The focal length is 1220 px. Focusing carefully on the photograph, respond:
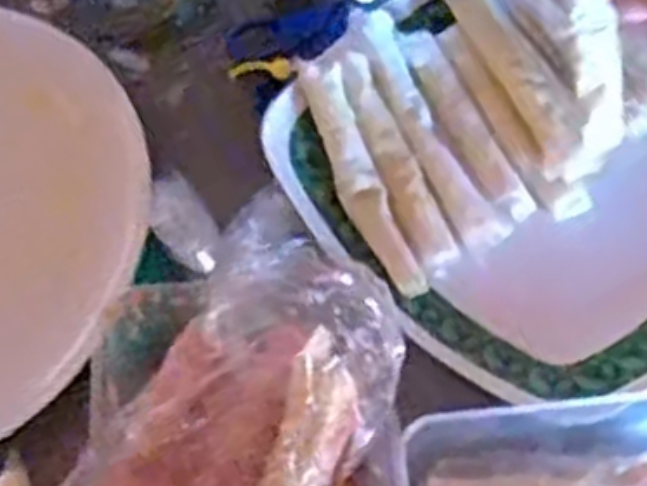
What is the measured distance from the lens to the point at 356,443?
0.34 meters

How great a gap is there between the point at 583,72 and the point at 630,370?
0.13 m

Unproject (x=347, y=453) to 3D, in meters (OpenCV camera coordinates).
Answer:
(0.007, 0.058, 0.337)

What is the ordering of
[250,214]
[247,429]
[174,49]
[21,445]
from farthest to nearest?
[174,49]
[250,214]
[21,445]
[247,429]

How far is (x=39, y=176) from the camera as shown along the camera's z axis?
57.0cm

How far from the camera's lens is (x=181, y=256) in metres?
0.52

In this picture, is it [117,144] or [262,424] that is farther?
[117,144]

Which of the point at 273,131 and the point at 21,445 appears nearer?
the point at 21,445

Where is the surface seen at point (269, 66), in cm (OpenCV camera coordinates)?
(-2.7, -8.8, 60.5)

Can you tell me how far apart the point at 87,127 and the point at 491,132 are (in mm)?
193

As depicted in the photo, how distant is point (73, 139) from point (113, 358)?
13.0 cm

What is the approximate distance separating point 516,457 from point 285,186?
16.1 cm

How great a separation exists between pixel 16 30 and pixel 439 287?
244mm

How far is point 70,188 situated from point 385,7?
0.18 m

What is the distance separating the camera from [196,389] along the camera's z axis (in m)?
0.34

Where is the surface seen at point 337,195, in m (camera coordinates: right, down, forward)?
(0.006, -0.022, 0.567)

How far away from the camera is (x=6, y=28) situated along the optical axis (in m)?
0.60

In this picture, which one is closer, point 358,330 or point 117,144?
point 358,330

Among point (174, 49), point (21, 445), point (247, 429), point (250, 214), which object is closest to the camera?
point (247, 429)

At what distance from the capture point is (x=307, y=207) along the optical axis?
1.837 ft

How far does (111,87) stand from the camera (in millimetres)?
579

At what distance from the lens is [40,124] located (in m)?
0.58

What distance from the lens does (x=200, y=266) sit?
51.7 cm
